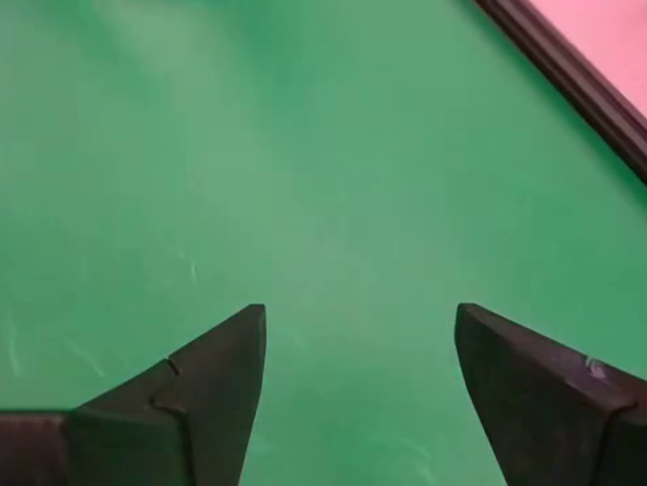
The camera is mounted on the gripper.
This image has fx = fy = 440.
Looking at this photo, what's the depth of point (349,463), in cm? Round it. Its depth is about 26 centimetres.
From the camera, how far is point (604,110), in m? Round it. 0.31 metres, roughly.
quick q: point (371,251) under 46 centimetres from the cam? yes
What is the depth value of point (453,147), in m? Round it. 0.32 metres, roughly.
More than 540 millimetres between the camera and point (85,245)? no
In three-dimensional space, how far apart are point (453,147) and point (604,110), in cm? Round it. About 11 centimetres.
